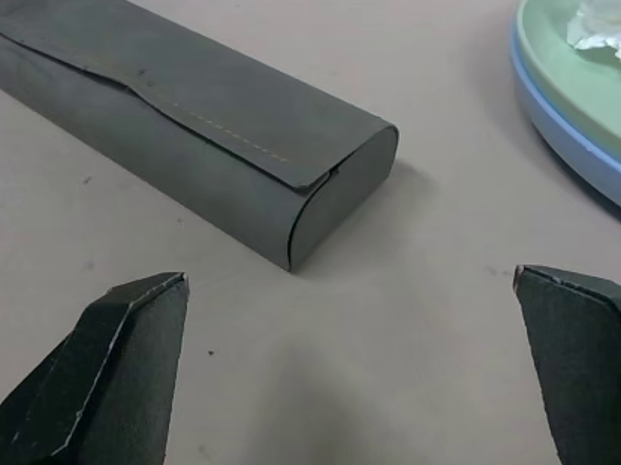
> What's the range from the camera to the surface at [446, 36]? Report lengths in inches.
The camera is 10.7 inches from the surface at [446, 36].
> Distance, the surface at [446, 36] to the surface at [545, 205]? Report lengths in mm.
Estimated: 108 millimeters.
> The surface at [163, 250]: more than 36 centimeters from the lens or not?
no
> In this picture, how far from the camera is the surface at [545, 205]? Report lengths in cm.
Roughly 20.0 centimeters from the viewpoint.
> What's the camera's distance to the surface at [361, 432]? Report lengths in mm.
The surface at [361, 432] sits about 140 millimeters away.
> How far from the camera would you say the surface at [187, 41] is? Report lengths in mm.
199 millimeters.
